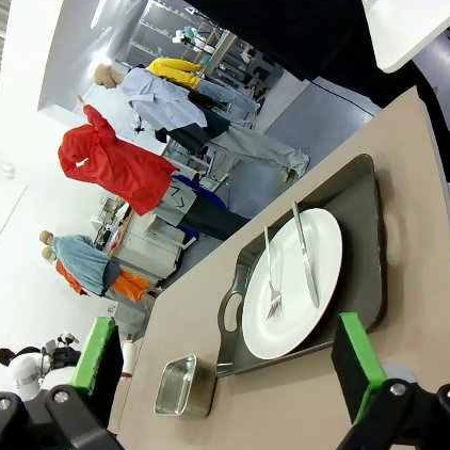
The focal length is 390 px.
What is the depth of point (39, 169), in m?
4.85
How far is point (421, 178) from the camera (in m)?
0.47
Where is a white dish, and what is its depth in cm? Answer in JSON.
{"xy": [271, 337], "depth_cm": 58.5}
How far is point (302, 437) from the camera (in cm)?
43.8
